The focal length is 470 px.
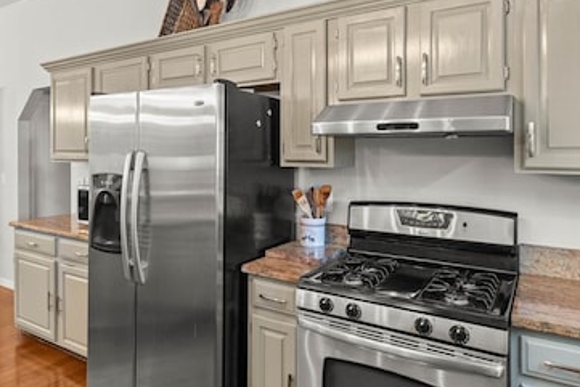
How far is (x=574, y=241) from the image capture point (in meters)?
2.24

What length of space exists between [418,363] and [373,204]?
0.92 meters

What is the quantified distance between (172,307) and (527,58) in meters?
1.97

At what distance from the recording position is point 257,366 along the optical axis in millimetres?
2333

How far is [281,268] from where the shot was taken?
2256 mm

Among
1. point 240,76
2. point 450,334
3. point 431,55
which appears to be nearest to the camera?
point 450,334

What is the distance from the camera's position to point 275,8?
2988 mm

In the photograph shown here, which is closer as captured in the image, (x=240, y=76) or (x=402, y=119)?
(x=402, y=119)

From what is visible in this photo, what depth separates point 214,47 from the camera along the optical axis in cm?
277

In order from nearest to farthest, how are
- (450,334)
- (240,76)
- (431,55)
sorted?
(450,334)
(431,55)
(240,76)

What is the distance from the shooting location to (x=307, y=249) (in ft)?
8.64

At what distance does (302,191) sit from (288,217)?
0.58 ft

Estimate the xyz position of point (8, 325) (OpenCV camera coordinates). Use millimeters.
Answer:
(-2440, 1137, 3877)

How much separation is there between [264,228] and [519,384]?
51.9 inches

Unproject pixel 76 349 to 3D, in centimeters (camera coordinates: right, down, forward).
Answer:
(-148, 107, 314)

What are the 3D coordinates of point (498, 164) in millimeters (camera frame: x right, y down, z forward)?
(992, -147, 2365)

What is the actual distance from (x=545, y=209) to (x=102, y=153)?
7.52 feet

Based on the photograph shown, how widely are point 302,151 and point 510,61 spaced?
41.0 inches

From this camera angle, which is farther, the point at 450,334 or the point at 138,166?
the point at 138,166

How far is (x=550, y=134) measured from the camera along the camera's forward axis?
197 centimetres

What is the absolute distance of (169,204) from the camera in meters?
2.34

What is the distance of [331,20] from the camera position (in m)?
2.39
